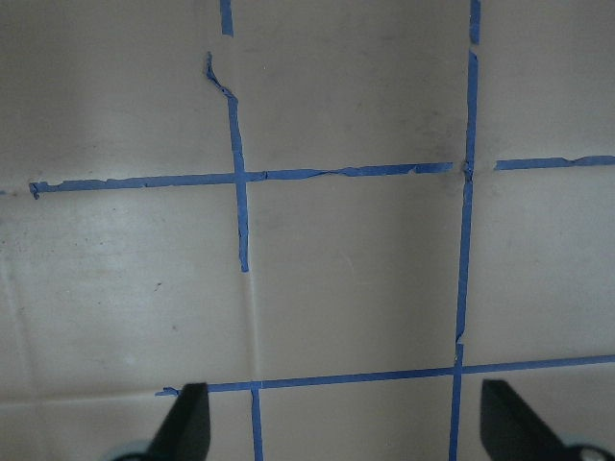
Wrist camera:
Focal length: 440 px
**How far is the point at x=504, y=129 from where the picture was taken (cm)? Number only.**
45.6

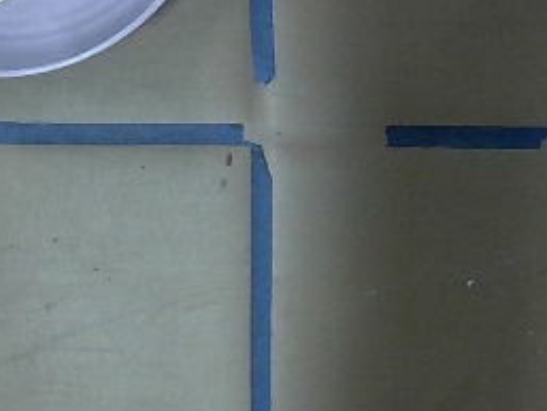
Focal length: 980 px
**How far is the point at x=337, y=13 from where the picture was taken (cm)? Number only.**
42.7

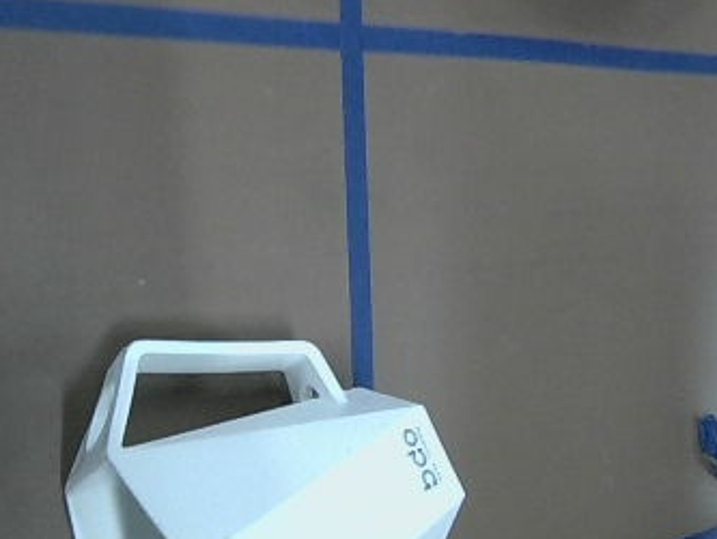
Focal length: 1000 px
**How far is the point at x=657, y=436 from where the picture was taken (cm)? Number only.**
48.1

